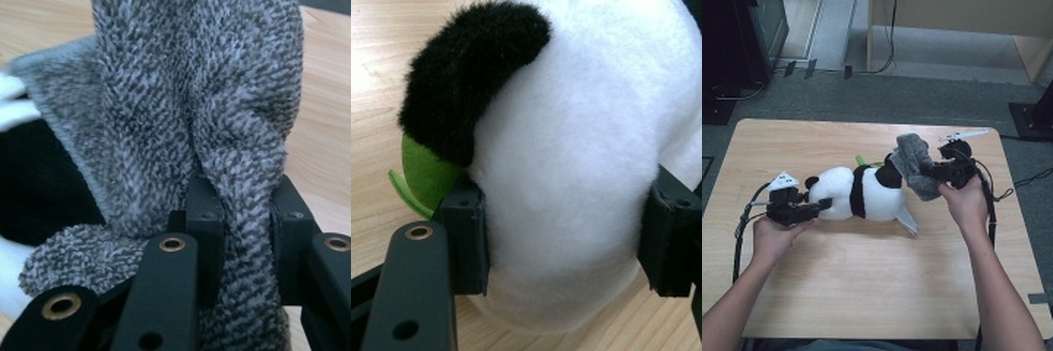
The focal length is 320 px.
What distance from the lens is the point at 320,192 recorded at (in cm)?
23.6

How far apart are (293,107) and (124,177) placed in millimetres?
57

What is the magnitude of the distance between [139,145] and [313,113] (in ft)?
0.709

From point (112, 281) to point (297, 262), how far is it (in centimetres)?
5.0

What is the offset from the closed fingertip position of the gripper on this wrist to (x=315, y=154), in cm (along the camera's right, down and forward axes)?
(9.4, -2.4, 14.0)

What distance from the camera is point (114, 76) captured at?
0.319ft

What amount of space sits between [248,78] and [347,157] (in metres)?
0.197

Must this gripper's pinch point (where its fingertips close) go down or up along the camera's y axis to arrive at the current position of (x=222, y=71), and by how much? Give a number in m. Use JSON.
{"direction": "up", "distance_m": 0.036}

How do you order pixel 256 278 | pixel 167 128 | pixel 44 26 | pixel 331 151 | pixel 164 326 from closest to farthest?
pixel 164 326, pixel 256 278, pixel 167 128, pixel 331 151, pixel 44 26

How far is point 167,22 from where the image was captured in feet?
0.309

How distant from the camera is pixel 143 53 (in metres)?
0.094

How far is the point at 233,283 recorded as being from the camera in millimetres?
78

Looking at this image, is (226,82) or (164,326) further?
(226,82)

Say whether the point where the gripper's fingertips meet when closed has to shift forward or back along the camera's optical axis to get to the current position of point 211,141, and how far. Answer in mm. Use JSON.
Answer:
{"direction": "back", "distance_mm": 21}

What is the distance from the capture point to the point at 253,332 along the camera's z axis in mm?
76

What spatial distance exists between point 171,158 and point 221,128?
0.023 metres

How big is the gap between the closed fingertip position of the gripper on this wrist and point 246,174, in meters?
0.029

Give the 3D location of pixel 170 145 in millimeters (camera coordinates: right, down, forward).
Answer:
(-1, -9, 101)

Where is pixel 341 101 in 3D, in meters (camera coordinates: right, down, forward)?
(0.147, -0.065, 0.266)

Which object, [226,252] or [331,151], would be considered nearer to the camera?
[226,252]

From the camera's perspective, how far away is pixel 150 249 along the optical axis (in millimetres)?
71

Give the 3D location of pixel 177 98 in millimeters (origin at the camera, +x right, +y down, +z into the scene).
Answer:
(1, -24, 98)

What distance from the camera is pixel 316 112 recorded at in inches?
10.53

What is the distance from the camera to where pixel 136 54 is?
0.094m

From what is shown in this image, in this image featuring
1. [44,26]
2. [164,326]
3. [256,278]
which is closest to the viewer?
[164,326]

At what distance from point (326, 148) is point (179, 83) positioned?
7.73 inches

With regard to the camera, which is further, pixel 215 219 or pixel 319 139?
pixel 319 139
